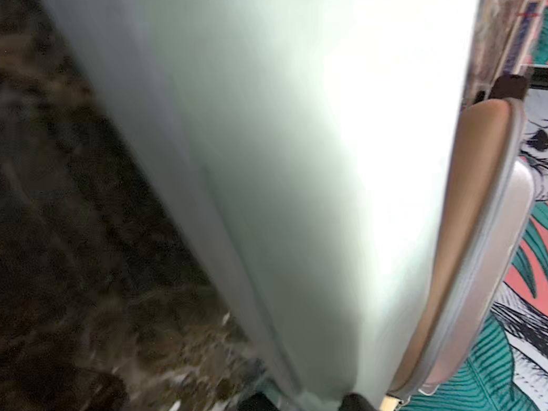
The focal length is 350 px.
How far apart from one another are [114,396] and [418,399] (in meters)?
0.831

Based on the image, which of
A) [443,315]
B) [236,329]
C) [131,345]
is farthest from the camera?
[443,315]

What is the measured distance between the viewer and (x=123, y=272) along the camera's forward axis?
8.1 cm

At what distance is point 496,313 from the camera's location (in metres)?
0.753

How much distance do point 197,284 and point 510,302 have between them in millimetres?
813

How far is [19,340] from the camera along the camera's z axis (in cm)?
6.5

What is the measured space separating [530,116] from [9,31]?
95.5cm

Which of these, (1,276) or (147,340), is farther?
(147,340)

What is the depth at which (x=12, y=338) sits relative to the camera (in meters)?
0.064

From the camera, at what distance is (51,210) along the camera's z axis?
63 mm

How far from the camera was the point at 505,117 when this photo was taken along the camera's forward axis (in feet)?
0.699

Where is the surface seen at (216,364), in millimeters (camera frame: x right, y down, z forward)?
(-22, 55, 127)

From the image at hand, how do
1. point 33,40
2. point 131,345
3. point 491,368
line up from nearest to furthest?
point 33,40
point 131,345
point 491,368

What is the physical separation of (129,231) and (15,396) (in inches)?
1.55

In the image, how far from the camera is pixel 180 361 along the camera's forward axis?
0.110 m

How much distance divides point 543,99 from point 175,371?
36.94 inches

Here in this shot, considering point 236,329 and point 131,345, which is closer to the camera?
point 131,345

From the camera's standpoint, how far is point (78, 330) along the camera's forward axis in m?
0.076

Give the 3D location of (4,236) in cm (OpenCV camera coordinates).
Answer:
(-4.8, 0.5, 5.8)

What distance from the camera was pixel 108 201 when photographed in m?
0.073

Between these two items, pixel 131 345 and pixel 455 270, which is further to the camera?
pixel 455 270

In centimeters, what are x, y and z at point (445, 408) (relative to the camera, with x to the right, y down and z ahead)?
(33.6, 38.0, 75.0)
